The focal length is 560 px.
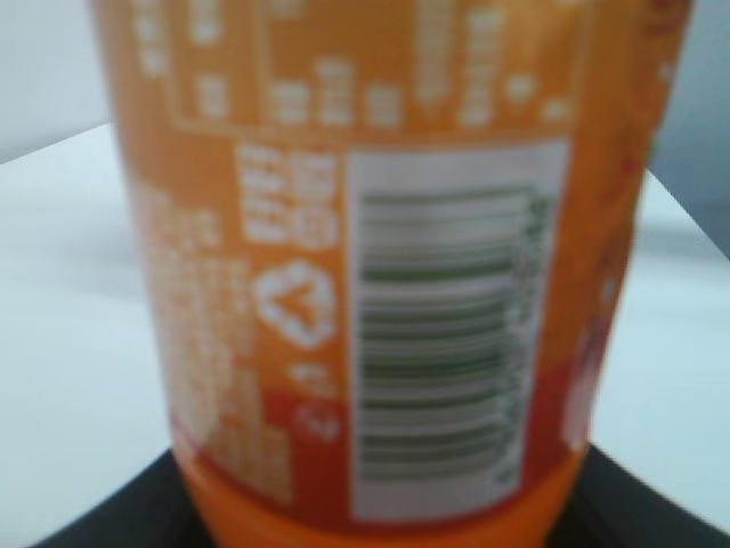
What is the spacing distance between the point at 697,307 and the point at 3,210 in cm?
41.5

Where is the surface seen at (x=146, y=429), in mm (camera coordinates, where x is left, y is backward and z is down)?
(87, -221, 67)

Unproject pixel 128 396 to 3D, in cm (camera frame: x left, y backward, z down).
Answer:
(10.0, -23.5, 5.8)

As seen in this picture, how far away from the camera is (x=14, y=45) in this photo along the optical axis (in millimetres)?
496

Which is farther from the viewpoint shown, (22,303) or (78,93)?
(78,93)

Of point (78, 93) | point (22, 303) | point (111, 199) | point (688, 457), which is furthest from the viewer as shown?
point (78, 93)

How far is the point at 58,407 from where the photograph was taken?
8.93 inches

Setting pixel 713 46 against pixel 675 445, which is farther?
pixel 713 46

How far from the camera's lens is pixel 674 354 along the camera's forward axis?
25.4 centimetres

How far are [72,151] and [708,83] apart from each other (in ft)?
1.825

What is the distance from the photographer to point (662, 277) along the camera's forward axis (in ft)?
1.025

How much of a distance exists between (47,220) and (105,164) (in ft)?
0.345

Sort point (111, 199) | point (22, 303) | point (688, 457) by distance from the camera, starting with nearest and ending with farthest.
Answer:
point (688, 457), point (22, 303), point (111, 199)

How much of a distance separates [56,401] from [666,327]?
27.5 cm

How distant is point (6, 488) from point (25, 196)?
25.3cm

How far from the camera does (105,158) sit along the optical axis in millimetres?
464

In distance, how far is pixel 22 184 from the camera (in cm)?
40.3

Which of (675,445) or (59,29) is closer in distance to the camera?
(675,445)

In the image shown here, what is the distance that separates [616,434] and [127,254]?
27.7 centimetres

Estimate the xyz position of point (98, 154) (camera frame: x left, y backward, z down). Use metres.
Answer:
(0.224, -0.467, -0.086)

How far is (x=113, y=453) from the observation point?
0.210 m

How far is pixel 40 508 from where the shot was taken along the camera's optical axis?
0.614ft

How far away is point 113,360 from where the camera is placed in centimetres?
25.4
